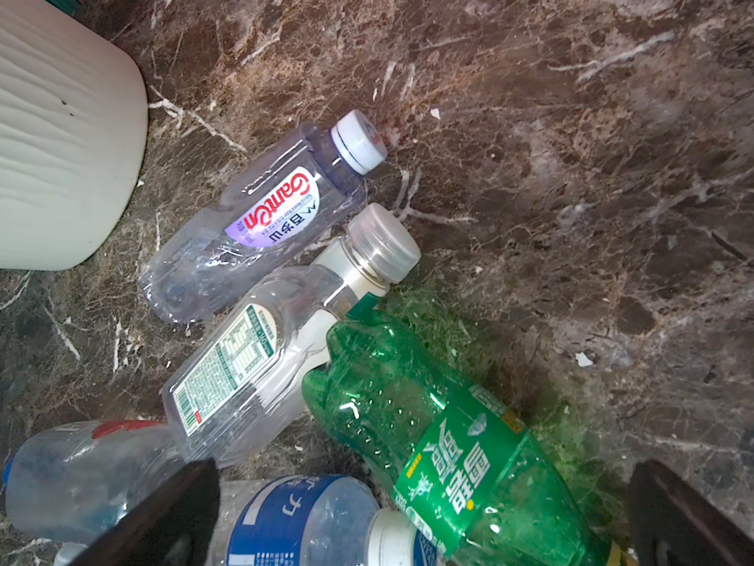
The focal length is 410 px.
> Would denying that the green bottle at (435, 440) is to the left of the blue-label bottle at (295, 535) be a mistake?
No.
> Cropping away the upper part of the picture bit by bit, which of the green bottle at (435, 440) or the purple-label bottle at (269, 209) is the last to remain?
The green bottle.
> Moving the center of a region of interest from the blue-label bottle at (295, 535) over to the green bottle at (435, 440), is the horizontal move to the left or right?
Right.
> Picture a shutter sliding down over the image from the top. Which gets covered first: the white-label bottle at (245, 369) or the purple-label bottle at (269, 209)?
The purple-label bottle.
